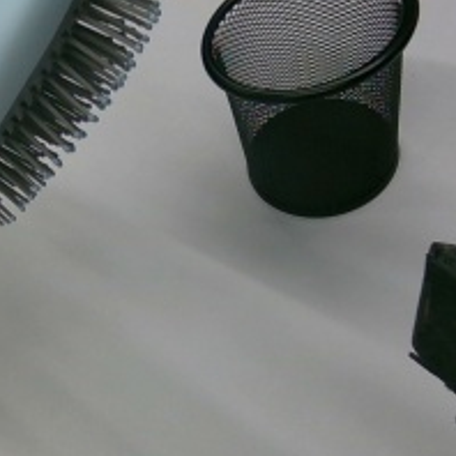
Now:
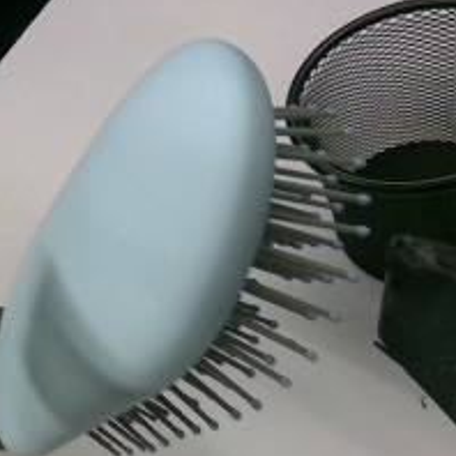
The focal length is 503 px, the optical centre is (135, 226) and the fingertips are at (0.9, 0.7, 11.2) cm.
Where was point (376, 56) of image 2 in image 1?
[277, 8]
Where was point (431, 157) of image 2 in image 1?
[327, 110]
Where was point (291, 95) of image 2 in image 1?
[205, 40]
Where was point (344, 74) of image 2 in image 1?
[250, 22]
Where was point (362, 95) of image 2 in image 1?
[268, 46]
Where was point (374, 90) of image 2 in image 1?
[276, 42]
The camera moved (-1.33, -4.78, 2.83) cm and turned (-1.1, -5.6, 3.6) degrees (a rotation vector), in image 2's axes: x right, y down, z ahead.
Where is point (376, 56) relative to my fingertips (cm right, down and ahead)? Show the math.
In image 1: (277, 8)
Lens distortion: small
With the camera's turn undone = (277, 8) rotated by (1.1, 5.6, -3.6) degrees = (318, -21)
Disparity in y = -21 − 56 = -77 px
Pixels from centre = -21 − 226 = -247 px
Depth = (focal length × move down − pixels from centre × move ahead) ÷ disparity = (503 × (-4.78) − (-247) × 2.83) ÷ (-77) = (-2404.34 − (-699.01)) ÷ (-77) = -1705.33 ÷ (-77) = 22.1 cm
Right of the camera ≈ 10.7 cm
Down from the camera ≈ -7.6 cm
Offset = (right, down, depth) − fingertips = (10.7, -7.6, 22.1) − (0.9, 0.7, 11.2) = (9.8, -8.3, 10.9) cm
Between the fingers? no
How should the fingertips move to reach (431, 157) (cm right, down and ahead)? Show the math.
In image 1: (327, 110)
Lens distortion: small
With the camera's turn undone = (327, 110) rotated by (1.1, 5.6, -3.6) degrees = (378, 81)
Disparity in y = 81 − 157 = -76 px
Pixels from centre = 81 − 226 = -145 px
Depth = (focal length × move down − pixels from centre × move ahead) ÷ disparity = (503 × (-4.78) − (-145) × 2.83) ÷ (-76) = (-2404.34 − (-410.35)) ÷ (-76) = -1993.99 ÷ (-76) = 26.2 cm
Right of the camera ≈ 15.6 cm
Down from the camera ≈ -3.6 cm
Offset = (right, down, depth) − fingertips = (15.6, -3.6, 26.2) − (0.9, 0.7, 11.2) = (14.7, -4.3, 15.0) cm
Between the fingers? no
